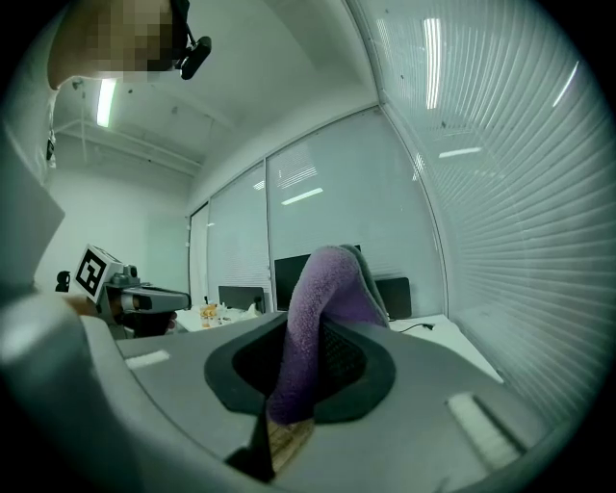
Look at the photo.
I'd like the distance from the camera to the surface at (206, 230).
~82.8 in
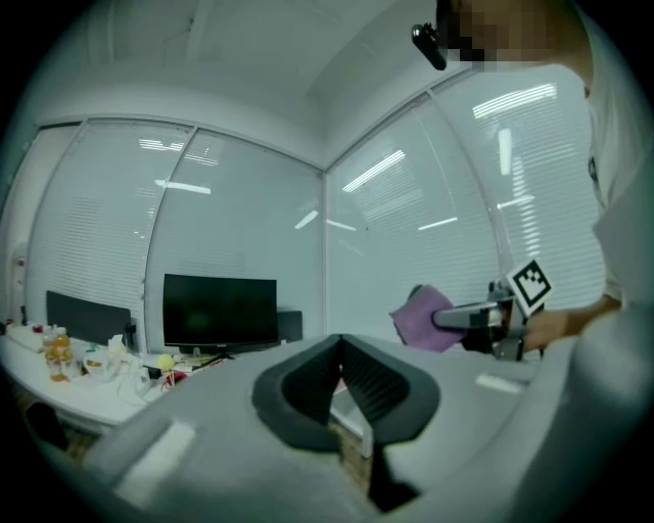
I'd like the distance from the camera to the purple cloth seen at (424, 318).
~8.8 in
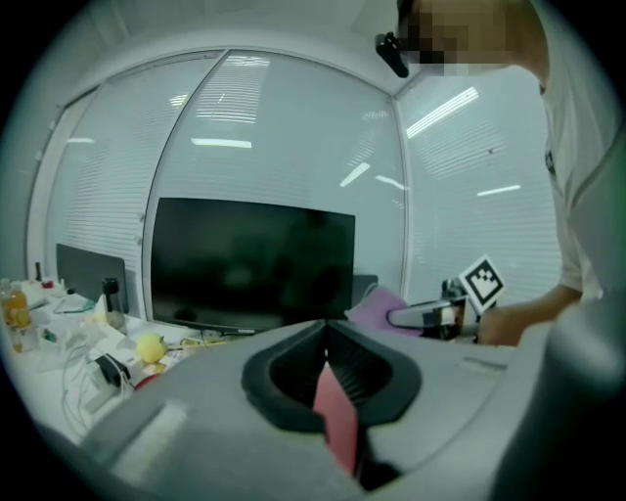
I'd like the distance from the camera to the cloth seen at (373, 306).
~9.5 in
